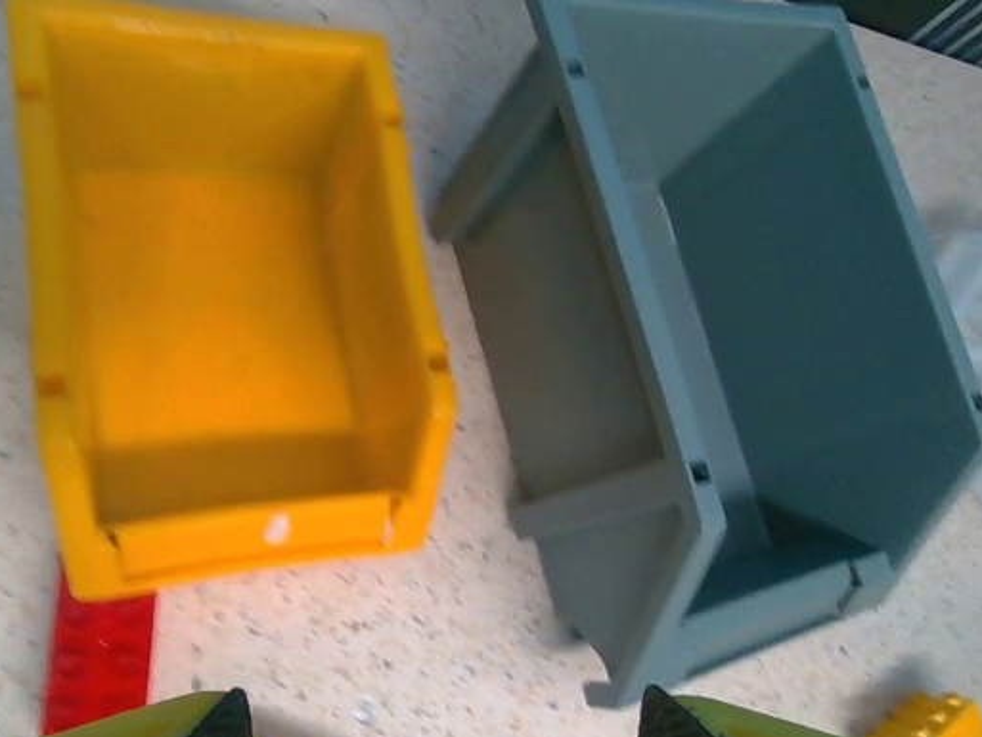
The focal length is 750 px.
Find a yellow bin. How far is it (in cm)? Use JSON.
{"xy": [217, 288], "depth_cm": 29.8}
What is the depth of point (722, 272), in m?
0.37
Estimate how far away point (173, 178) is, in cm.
30.1
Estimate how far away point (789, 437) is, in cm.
35.2
